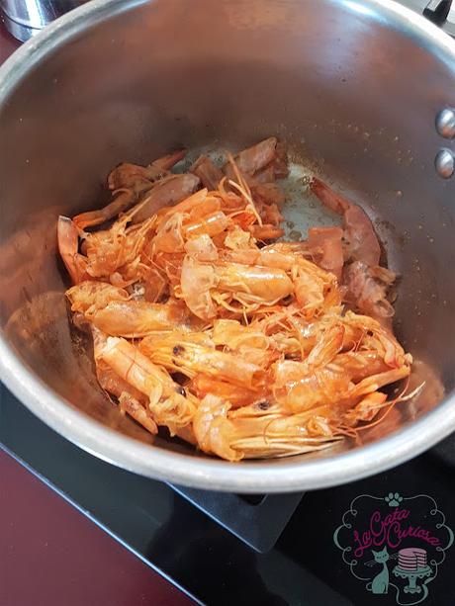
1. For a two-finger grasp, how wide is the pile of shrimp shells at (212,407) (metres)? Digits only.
0.150
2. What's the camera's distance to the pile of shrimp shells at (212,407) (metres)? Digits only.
0.469
